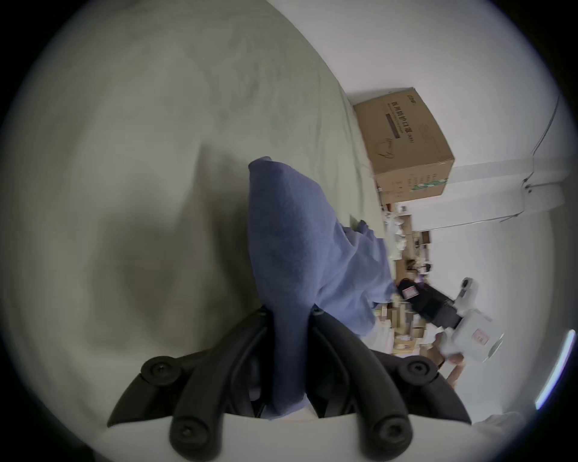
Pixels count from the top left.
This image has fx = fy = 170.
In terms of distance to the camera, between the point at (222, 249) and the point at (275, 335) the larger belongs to the point at (222, 249).
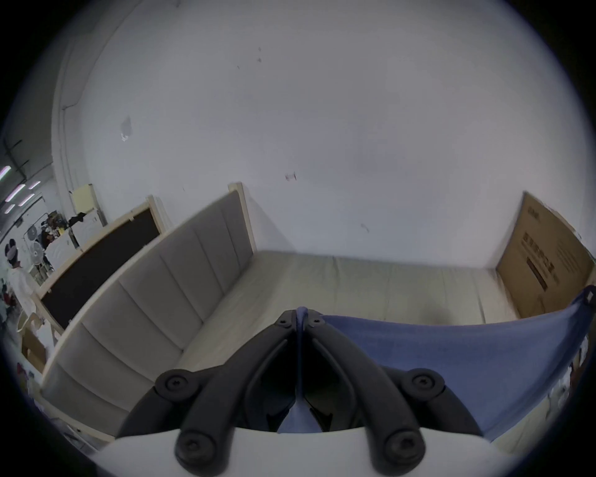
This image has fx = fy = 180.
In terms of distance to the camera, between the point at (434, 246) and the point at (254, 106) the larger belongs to the point at (434, 246).
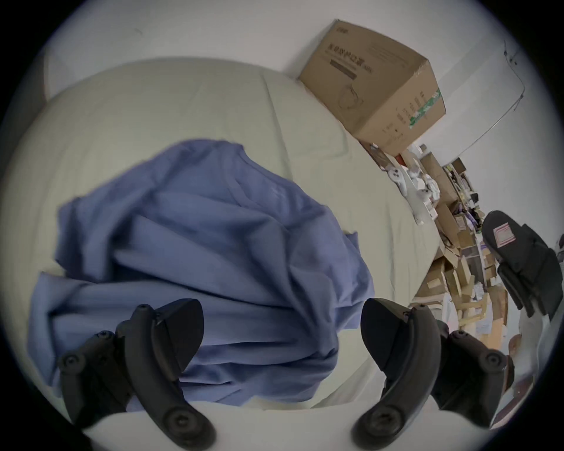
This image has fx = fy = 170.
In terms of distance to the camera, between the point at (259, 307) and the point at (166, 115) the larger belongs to the point at (166, 115).
